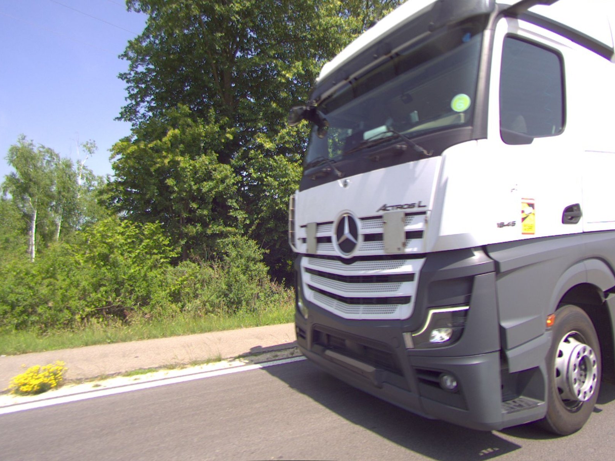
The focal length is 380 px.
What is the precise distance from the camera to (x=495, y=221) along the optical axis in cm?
348

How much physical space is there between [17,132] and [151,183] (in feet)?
71.4

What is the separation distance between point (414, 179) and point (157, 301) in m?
7.94

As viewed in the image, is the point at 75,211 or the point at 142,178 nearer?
the point at 142,178

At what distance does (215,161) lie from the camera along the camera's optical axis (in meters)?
12.7

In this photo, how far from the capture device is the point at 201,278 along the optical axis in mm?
10788

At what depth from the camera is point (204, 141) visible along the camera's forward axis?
12566mm

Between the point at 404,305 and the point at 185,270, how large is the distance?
6995mm

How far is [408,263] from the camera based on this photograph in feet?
14.2

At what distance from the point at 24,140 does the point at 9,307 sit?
23.2 metres

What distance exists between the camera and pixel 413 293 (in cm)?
428

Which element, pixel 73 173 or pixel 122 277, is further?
pixel 73 173

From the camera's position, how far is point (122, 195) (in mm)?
13907

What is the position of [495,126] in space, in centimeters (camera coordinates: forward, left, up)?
(550, -267, 142)

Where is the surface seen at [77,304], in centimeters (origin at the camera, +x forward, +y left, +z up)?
(811, 504, -156)

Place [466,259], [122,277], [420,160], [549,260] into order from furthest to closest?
[122,277] > [420,160] > [466,259] > [549,260]

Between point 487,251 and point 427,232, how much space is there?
2.48 feet

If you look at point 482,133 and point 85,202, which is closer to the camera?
point 482,133

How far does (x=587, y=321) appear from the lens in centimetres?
339

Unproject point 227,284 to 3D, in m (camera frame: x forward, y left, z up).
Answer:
(10.35, 2.20, -1.42)

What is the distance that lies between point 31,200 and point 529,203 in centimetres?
3322

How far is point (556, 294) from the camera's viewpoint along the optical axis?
313 centimetres

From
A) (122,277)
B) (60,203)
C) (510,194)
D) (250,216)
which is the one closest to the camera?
(510,194)
